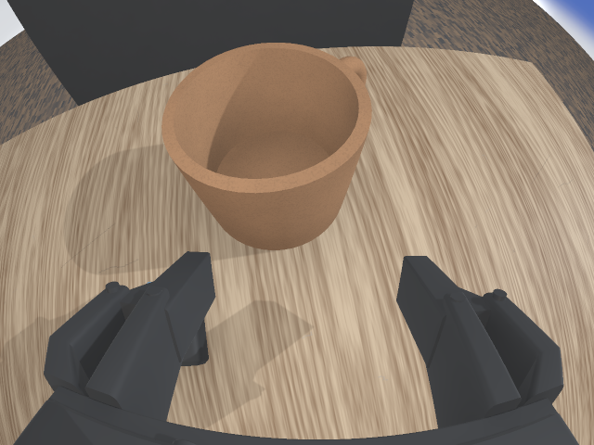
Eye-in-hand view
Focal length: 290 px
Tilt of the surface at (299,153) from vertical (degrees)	90
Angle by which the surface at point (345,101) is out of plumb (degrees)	1
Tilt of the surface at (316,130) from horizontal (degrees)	88
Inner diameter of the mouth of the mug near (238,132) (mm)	70
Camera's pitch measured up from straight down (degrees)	22
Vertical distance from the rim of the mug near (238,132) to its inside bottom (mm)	59
